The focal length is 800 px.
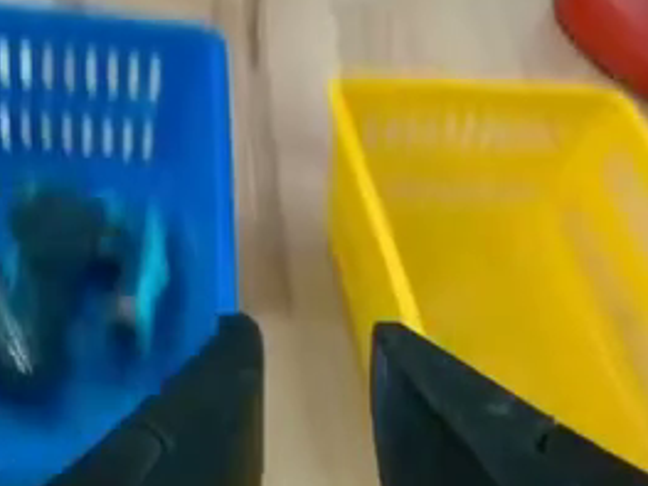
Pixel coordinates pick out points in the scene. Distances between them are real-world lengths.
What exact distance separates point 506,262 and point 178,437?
9.55 inches

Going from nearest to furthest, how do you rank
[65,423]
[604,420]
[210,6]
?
1. [65,423]
2. [604,420]
3. [210,6]

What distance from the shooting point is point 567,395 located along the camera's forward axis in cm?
27.0

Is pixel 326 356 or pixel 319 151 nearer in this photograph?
pixel 326 356

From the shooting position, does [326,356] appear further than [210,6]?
No

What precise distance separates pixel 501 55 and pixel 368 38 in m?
0.068

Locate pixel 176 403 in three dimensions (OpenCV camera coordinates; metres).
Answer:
(-0.015, 0.016, 0.080)

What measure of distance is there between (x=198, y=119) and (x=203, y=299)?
73mm

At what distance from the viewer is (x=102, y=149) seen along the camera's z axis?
0.278 m

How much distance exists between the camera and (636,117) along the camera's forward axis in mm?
278

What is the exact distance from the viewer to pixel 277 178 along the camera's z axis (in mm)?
300

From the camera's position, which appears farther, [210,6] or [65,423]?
[210,6]

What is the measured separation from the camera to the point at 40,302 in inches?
8.53

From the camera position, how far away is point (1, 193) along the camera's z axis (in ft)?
0.847

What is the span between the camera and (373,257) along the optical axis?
0.730 feet

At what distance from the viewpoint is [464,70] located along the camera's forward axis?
37.8 centimetres

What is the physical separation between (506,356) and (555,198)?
6.8 cm

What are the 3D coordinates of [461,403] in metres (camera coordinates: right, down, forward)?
(0.014, 0.016, 0.082)

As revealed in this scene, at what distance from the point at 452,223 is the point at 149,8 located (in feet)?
0.551

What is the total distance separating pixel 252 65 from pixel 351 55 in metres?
0.049

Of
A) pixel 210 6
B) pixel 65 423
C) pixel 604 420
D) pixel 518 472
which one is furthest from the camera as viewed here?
pixel 210 6

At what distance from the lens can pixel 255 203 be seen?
11.42 inches

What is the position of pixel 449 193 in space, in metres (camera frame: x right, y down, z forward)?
(0.044, -0.018, 0.293)
